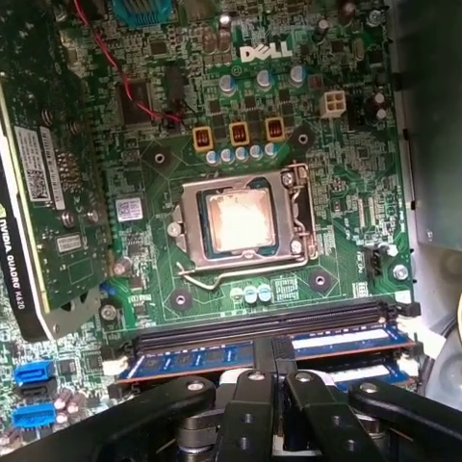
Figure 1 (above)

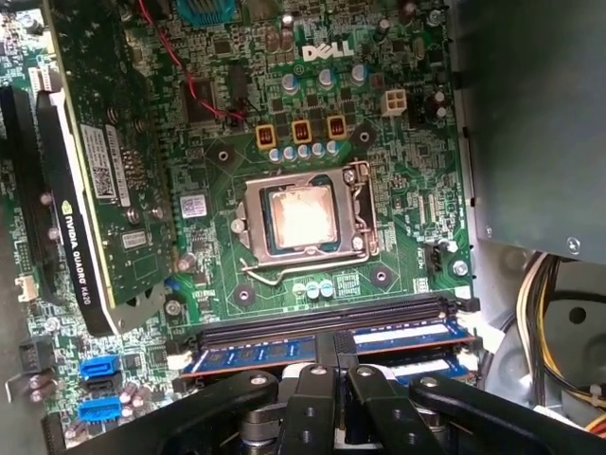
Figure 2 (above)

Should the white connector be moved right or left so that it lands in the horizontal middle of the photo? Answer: left
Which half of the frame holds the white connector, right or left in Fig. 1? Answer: right
